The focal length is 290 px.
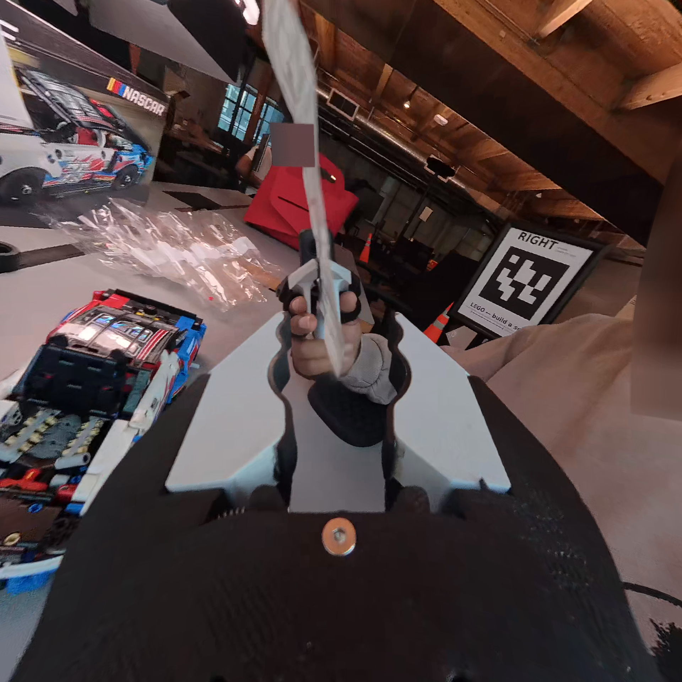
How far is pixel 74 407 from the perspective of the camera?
0.203 m

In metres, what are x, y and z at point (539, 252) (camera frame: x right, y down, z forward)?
(0.503, -0.225, 0.724)

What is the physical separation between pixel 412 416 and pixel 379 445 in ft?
1.163

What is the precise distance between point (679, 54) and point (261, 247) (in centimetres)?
440.1

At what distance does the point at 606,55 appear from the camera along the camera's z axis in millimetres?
2954

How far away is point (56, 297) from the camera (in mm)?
349

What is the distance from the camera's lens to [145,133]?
50.3 cm

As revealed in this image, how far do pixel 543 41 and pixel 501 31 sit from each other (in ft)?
1.490

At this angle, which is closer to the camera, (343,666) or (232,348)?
(343,666)

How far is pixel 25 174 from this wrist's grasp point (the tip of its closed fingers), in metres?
0.551

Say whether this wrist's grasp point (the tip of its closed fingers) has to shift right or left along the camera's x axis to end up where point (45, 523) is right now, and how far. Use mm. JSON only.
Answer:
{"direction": "left", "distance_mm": 163}

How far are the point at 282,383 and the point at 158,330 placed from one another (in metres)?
0.237

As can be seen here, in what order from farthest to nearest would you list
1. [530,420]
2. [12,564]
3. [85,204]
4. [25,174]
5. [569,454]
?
1. [85,204]
2. [25,174]
3. [530,420]
4. [569,454]
5. [12,564]

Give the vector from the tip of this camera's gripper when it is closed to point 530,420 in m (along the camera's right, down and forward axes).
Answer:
(0.201, 0.099, 0.151)

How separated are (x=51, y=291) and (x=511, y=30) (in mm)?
4501

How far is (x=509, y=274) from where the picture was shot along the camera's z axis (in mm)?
770

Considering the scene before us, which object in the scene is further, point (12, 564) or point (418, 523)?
point (12, 564)

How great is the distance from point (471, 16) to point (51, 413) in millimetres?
4479

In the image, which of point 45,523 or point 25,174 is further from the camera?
point 25,174

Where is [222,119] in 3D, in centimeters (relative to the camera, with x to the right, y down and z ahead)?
(-195.6, -366.1, 473.8)

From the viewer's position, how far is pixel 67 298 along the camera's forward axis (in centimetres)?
35.6

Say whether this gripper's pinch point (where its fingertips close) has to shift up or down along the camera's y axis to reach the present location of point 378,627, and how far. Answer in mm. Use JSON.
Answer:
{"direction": "down", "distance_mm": 55}

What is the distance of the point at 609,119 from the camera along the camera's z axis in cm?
320.3

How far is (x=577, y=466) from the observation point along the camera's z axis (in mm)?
249

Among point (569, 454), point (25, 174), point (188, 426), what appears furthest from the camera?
point (25, 174)

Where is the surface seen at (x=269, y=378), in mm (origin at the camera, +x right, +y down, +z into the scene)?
(-23, 12, 91)

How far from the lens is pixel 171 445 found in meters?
0.070
